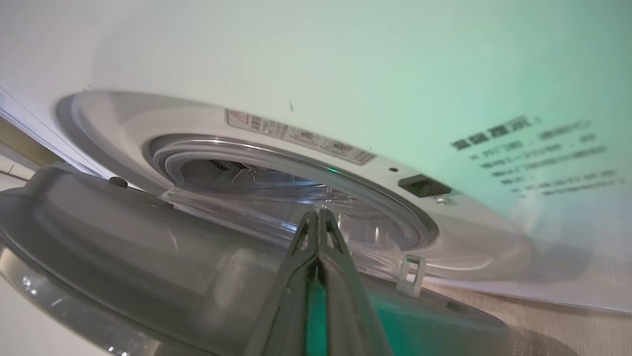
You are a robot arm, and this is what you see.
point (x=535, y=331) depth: 41.1 cm.
